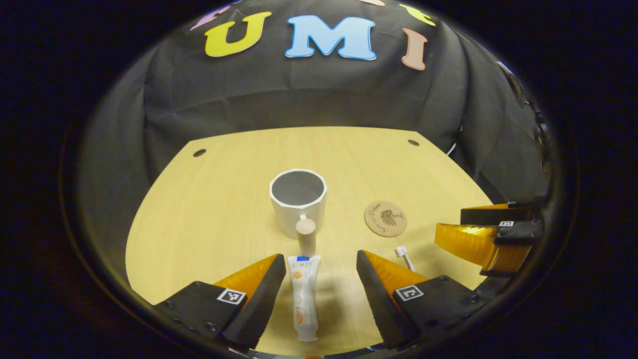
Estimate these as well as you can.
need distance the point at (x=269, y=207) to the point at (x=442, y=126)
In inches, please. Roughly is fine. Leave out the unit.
36
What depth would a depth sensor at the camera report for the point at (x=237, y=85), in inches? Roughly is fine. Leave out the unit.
20
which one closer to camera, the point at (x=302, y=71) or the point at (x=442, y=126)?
point at (x=302, y=71)
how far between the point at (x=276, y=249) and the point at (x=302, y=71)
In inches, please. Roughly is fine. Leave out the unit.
28
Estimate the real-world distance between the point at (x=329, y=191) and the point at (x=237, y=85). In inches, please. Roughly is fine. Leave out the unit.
26
